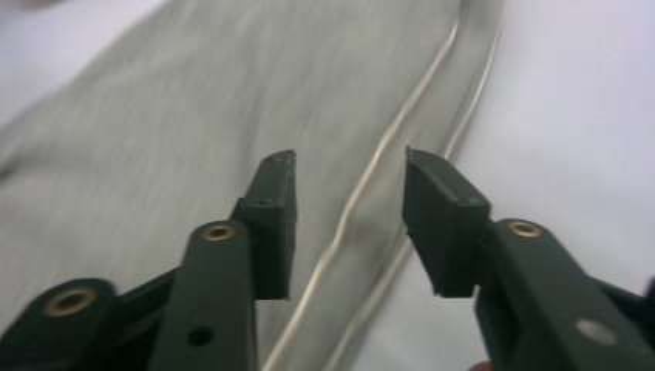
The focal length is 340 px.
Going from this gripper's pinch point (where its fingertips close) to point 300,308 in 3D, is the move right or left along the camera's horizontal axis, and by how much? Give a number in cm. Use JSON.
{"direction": "left", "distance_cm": 2.0}

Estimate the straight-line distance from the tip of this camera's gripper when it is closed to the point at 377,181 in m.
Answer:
0.057

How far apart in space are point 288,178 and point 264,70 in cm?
14.5

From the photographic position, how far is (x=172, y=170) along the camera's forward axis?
0.181 meters

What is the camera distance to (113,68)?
23.1 centimetres

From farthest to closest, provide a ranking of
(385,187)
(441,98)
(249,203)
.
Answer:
(441,98) > (385,187) > (249,203)

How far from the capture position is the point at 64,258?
0.160 meters

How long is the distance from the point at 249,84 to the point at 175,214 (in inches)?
3.65

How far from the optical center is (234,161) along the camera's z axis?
0.591ft

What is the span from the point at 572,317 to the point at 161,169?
0.608ft

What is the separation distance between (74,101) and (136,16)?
0.091m

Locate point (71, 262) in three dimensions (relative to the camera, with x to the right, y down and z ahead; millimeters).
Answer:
(-122, 36, 159)

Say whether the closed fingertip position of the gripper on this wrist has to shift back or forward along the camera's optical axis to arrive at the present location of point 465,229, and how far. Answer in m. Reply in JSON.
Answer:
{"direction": "back", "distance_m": 0.035}

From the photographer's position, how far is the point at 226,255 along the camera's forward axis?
0.066 metres

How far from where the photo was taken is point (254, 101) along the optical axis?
0.202m

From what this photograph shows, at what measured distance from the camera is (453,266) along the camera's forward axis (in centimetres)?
8.0

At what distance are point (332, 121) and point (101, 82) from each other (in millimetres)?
163

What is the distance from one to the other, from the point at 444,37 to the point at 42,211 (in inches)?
9.93

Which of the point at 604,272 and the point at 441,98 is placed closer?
the point at 604,272

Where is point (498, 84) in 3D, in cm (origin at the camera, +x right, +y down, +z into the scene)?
(9.8, -5.8, 19.1)

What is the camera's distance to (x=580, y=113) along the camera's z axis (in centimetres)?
17.5

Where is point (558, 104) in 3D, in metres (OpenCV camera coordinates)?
(0.125, -0.044, 0.179)

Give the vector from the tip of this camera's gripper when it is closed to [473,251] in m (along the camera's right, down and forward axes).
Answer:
(0.025, 0.007, -0.034)

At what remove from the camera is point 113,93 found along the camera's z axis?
21.8 cm

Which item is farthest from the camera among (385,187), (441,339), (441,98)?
(441,98)

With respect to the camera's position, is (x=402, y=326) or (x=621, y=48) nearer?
(x=402, y=326)

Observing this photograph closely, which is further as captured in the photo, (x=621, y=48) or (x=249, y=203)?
(x=621, y=48)
